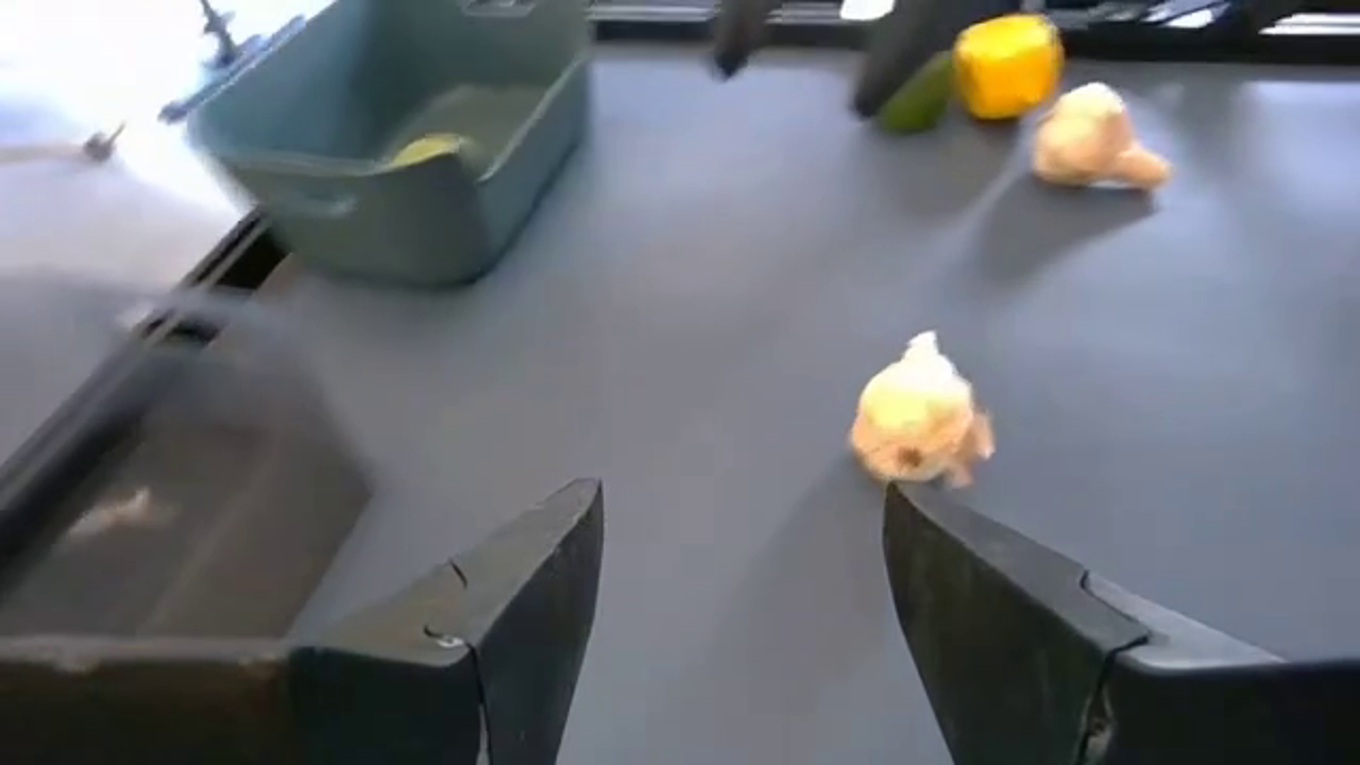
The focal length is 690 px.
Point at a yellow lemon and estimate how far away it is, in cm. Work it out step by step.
Pixel: (1008, 49)
Opposite edges: (955, 65), (1061, 65)
Apparent size = 1061 - 955 = 106 px
True size ≈ 5.3 cm
Depth = focal length * true size / apparent size = 690 * 5.3 / 106 = 34.5 cm
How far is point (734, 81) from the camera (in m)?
0.433
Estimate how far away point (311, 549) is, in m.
0.245
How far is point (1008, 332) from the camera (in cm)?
29.0
